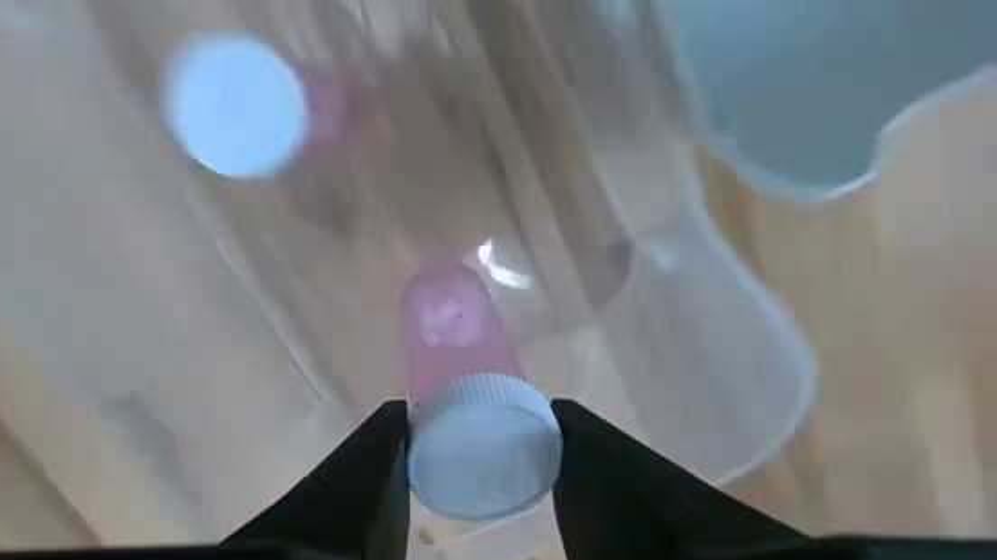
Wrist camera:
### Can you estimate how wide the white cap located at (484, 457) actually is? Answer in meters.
The white cap located at (484, 457): about 0.023 meters.

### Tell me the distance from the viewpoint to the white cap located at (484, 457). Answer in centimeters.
Looks like 8.9 centimeters.

